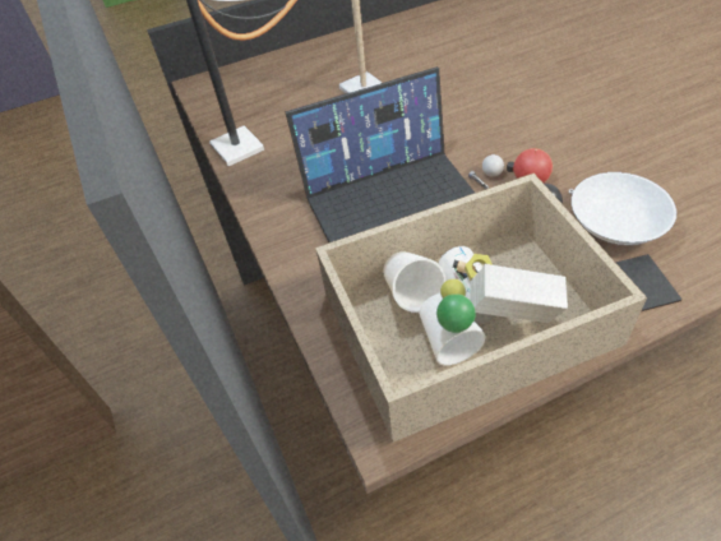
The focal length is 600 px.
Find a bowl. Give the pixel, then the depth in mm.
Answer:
(623,208), 1123 mm

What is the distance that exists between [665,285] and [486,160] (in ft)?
1.337

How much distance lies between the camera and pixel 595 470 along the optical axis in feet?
5.338

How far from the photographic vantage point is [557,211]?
980 mm

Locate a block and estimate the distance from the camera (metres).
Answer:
(518, 294), 0.873 metres

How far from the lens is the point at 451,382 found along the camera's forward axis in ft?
2.642

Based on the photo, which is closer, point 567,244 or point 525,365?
point 525,365

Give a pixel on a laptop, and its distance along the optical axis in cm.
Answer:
(375, 155), 120.2 cm

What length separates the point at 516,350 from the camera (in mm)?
813

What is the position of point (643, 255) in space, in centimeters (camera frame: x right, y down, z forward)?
(49.6, -2.6, 104.3)

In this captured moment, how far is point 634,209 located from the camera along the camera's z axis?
44.00 inches

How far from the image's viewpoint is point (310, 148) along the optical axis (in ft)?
3.754

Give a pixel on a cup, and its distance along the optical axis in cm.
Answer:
(412, 280), 104.8 cm

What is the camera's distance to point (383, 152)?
120.5 centimetres

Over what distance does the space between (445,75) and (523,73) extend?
18.7 cm

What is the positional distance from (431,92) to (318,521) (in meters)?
1.134

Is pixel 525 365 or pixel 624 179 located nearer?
pixel 525 365

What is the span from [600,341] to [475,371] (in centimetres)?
22.2

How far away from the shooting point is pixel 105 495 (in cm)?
171.4

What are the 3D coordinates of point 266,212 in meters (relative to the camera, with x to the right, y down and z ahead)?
(-0.188, -0.116, 1.209)

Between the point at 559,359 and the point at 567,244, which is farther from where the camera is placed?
the point at 567,244
